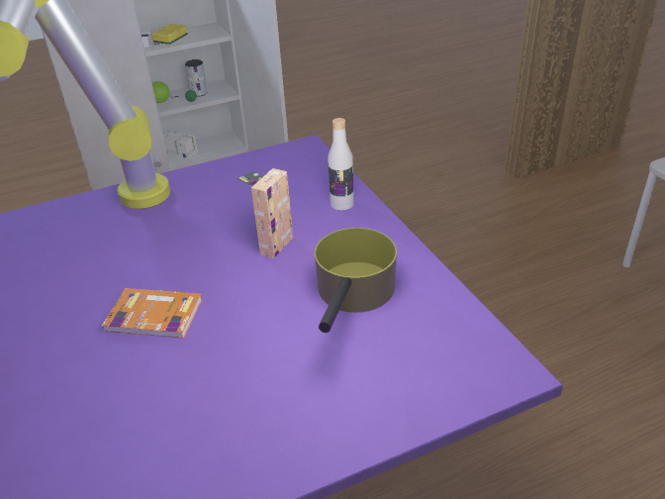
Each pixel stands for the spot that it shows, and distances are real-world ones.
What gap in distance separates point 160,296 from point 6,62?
56.4 cm

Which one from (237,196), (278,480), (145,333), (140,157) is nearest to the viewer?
(278,480)

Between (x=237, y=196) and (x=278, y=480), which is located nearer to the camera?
(x=278, y=480)

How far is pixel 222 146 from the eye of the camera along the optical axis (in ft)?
8.418

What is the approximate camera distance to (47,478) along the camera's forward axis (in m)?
1.036

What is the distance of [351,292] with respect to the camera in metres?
1.286

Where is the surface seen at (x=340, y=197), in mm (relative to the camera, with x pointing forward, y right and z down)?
(1600, 21, -129)

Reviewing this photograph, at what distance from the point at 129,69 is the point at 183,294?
104.2cm

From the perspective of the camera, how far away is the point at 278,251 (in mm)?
1486

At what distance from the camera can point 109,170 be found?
2301 mm

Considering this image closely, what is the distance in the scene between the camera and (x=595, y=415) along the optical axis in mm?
2019

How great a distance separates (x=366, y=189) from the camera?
66.74 inches

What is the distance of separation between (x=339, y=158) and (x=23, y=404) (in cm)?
85.1

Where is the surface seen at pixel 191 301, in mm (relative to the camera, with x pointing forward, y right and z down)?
(1343, -295, 109)

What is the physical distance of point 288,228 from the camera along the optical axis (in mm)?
1502

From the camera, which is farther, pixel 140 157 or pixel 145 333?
pixel 140 157

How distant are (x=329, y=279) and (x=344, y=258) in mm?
155
